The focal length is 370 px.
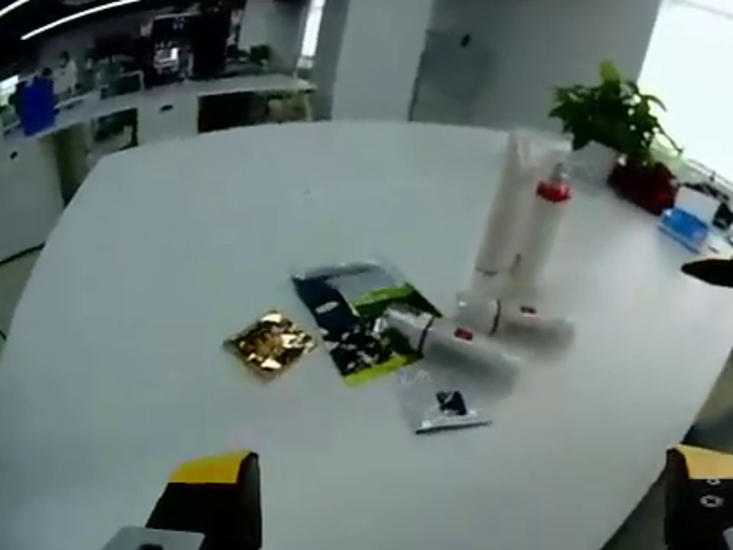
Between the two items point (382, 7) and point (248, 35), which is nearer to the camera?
point (382, 7)

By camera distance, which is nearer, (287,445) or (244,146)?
(287,445)

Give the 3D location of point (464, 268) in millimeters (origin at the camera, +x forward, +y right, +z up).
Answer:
(428, 117, 8)

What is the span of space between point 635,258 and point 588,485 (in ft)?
1.577

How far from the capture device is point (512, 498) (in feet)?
0.639

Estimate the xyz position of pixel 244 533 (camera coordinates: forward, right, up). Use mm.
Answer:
(71, -35, -62)

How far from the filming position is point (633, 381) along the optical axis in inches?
11.03

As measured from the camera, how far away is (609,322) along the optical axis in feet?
1.171

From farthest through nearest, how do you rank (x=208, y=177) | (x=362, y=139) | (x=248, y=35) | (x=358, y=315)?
(x=248, y=35) > (x=362, y=139) > (x=208, y=177) > (x=358, y=315)

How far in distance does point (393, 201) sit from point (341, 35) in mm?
2393

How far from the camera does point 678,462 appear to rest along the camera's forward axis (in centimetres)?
6.5

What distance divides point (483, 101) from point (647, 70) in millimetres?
1443

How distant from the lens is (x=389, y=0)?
2201 mm

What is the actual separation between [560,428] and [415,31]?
119.51 inches

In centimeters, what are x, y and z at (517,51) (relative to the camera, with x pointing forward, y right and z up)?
(235.4, 108.2, 183.2)

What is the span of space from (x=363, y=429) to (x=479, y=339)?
0.117 m

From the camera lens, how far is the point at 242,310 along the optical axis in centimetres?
33.9

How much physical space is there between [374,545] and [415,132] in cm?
107.8

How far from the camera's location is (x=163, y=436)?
0.220 m

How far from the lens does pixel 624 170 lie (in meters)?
0.895

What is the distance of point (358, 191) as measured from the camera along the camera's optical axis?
1.983ft

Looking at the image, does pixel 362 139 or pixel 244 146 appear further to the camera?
pixel 362 139

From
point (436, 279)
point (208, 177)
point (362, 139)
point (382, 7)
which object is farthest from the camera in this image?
point (382, 7)
